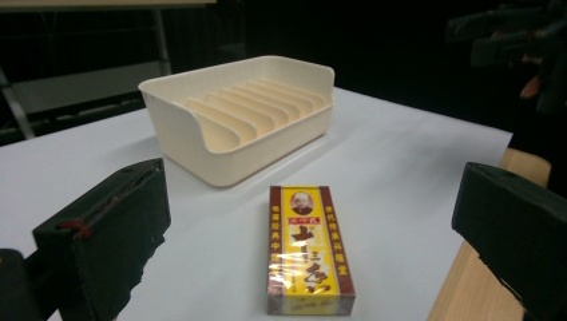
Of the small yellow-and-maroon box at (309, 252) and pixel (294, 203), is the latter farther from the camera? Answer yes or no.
yes

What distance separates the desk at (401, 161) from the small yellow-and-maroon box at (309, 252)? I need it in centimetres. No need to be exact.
22 centimetres

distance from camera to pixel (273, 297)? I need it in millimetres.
190 millimetres

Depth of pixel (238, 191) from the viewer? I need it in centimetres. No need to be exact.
32 centimetres

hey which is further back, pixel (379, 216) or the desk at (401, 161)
the desk at (401, 161)

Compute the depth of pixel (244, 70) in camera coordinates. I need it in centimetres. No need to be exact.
44 centimetres

